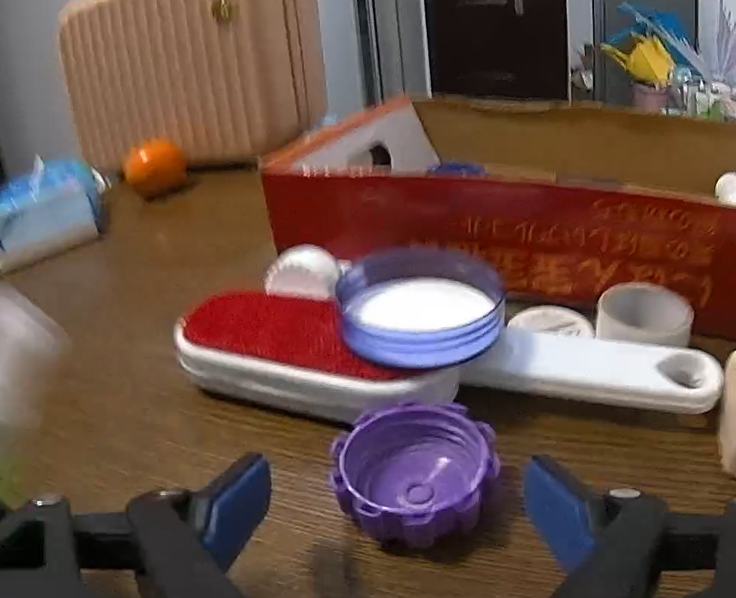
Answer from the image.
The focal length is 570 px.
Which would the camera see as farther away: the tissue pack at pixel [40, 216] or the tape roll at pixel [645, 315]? The tissue pack.
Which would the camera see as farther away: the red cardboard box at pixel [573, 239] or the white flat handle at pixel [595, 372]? The red cardboard box.
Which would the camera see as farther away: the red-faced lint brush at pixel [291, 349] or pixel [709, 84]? Pixel [709, 84].
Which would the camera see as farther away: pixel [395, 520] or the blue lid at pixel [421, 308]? The blue lid at pixel [421, 308].
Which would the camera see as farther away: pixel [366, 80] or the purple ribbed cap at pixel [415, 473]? Pixel [366, 80].
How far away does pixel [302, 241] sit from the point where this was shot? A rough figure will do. 32 cm.
